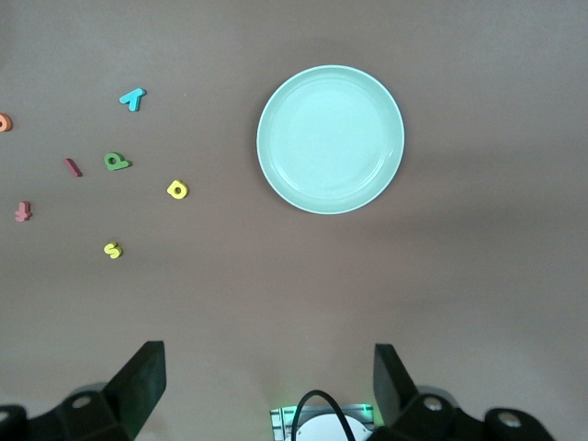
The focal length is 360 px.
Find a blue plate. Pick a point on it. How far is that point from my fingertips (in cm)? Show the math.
Where the fingertips would meet: pixel (272, 351), depth ≈ 16.4 cm
Blue plate: pixel (332, 129), depth ≈ 49.1 cm
Forward = object depth - fingertip depth = 49.1 - 16.4 = 32.7 cm
Right of the fingertips ≈ 6.0 cm
Down from the fingertips ≈ -18.8 cm
Total distance = sqrt(forward^2 + right^2 + down^2) = sqrt(32.7^2 + 6.0^2 + (-18.8)^2) = 38.2 cm
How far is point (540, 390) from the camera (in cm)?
65.3
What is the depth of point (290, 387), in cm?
65.9
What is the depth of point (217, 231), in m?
0.552
